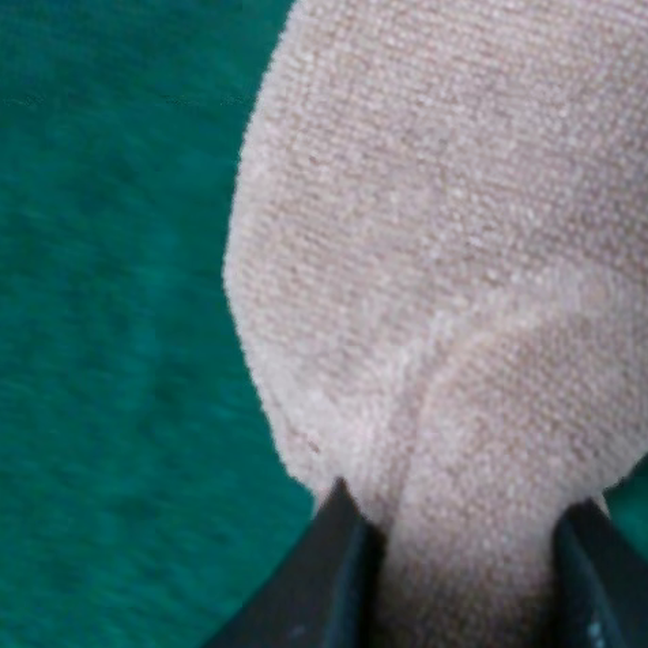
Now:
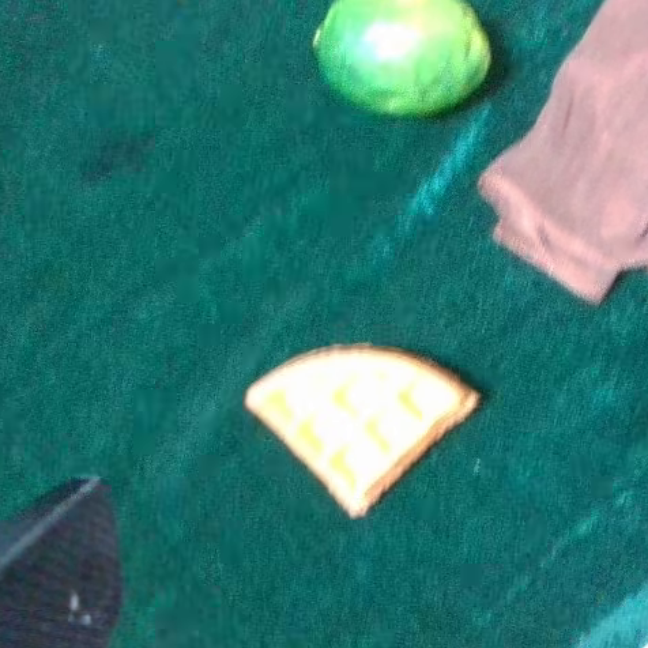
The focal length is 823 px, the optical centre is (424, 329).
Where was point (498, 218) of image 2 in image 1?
out of view
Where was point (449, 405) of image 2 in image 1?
out of view
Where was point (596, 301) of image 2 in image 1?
out of view
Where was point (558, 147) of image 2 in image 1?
out of view
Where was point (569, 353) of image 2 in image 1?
out of view
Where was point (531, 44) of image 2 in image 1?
out of view
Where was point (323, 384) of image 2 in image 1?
out of view
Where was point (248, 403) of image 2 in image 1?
out of view
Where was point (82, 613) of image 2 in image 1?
on the gripper
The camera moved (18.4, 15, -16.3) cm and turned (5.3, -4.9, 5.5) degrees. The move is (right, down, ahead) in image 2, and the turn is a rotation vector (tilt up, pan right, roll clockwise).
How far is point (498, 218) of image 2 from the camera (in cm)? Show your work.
In image 1: out of view, so can't triangulate
Depth: about 44.8 cm
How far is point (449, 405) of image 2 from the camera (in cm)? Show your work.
In image 1: out of view, so can't triangulate
Depth: about 41.3 cm
